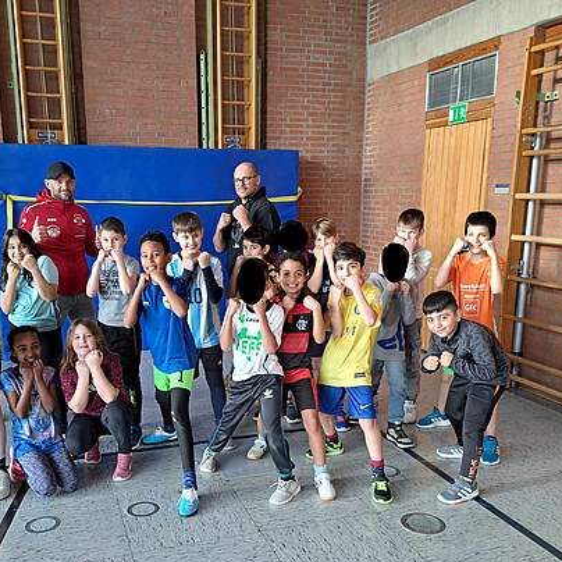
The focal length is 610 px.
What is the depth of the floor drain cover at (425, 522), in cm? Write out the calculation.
Opposite edges: (399, 519), (446, 527)
Actual size ≈ 22.5 cm
Apparent size = √((446 - 399)² + (527 - 519)²) = 48 px
Distance from the camera = focal length · actual size / apparent size = 610 · 22.5 / 48 = 285.9 cm
